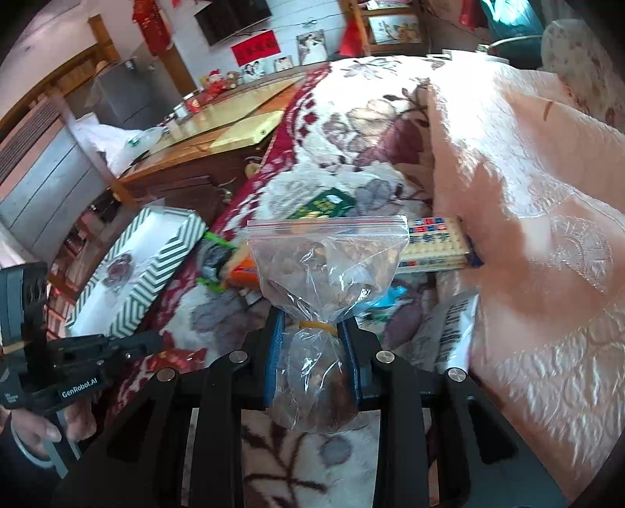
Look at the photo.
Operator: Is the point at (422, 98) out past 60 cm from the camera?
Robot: Nope.
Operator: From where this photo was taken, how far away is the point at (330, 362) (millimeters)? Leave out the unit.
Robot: 88
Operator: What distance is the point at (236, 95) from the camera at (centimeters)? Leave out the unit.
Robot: 119.2
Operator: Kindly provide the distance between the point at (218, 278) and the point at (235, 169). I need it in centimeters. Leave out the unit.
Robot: 50.3
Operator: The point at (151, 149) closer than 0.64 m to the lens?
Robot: Nope.
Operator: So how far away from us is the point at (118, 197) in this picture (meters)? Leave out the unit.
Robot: 0.492
